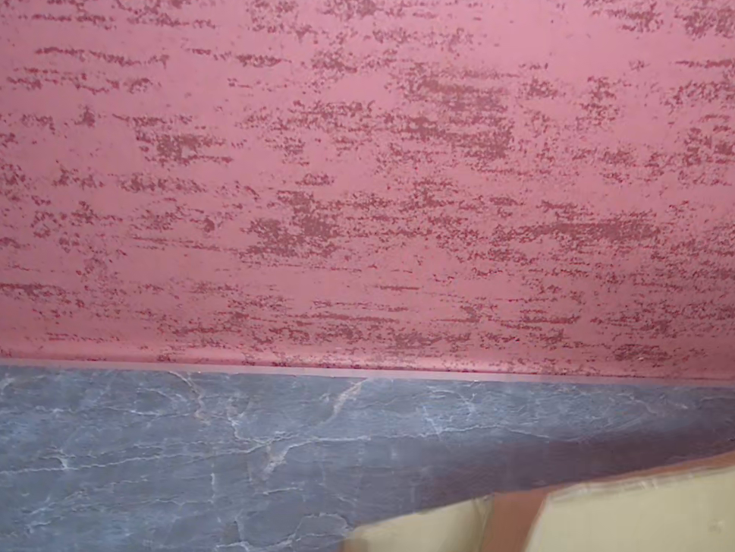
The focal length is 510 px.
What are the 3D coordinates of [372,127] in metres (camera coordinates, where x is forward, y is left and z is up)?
(0.358, -0.006, 0.093)

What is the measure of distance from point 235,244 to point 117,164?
0.306 feet

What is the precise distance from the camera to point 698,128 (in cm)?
34.1

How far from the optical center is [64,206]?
407mm

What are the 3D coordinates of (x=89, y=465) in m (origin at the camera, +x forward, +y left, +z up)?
(0.359, 0.185, -0.121)

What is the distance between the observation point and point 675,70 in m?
0.324

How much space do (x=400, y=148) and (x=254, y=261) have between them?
14.4 cm

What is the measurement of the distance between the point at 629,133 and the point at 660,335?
0.181 metres

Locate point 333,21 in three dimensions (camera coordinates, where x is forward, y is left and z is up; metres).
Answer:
(0.328, 0.019, 0.145)

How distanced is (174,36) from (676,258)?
0.390 metres

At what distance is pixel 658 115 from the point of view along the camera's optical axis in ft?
1.109

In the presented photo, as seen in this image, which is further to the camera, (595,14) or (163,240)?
(163,240)

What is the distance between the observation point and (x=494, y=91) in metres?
0.339

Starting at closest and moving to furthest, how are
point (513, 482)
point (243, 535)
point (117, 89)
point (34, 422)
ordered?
point (243, 535) < point (513, 482) < point (117, 89) < point (34, 422)

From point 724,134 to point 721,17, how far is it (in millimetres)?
73

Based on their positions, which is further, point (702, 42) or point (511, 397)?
point (511, 397)

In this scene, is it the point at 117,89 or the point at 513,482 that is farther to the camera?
the point at 117,89

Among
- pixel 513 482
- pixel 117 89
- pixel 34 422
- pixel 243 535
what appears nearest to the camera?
pixel 243 535

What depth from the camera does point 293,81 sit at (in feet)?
1.142

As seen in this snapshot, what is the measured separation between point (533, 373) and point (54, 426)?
38.5 cm

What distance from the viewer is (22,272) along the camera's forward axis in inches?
17.31

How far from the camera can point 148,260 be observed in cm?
42.6

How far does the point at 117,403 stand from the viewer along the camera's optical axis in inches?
15.99
